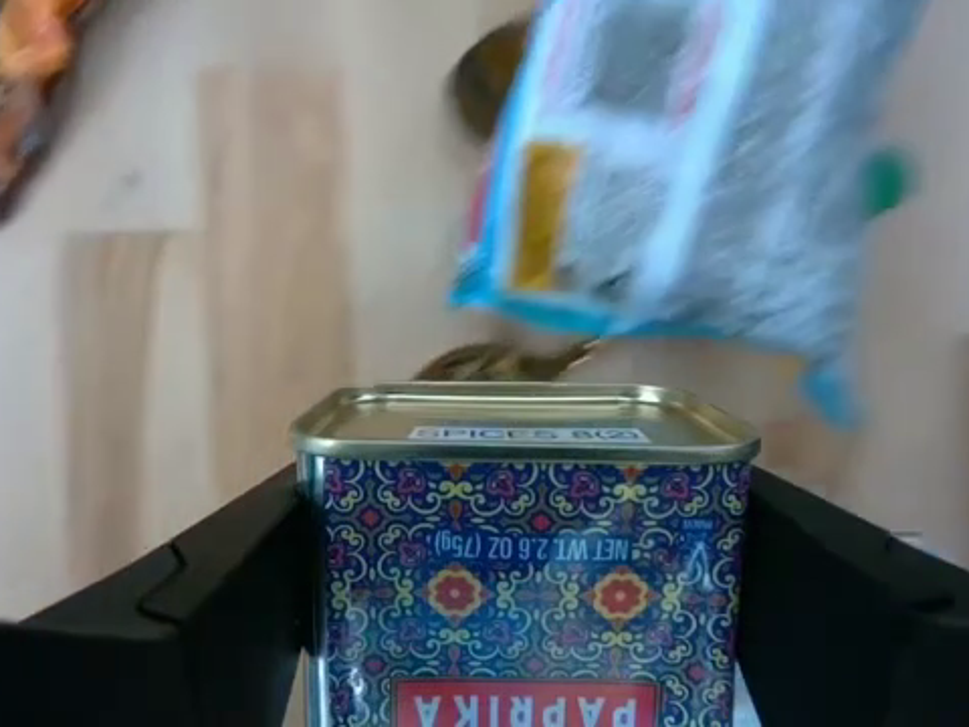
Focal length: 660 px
How far ahead of the fingertips is the bag at column 679, row 172, measured along the gripper's pointing direction in cm? No need to be exact. Tell me briefly.
Answer: Still 7 cm.
Which way is the bag at column 679, row 172 from the gripper, left or right? Tell me briefly.
Answer: Easy: right.
What is the up/down distance the TCP must travel in the tool frame to align with the bag at column 679, row 172 in cm? No need to be exact. Tell me briefly.
Answer: Looks like 5 cm up.
What depth would a depth sensor at the camera report for the tin at column 523, row 556 in cm? No need to be exact. Tell me briefly.
Answer: It's about 8 cm away.
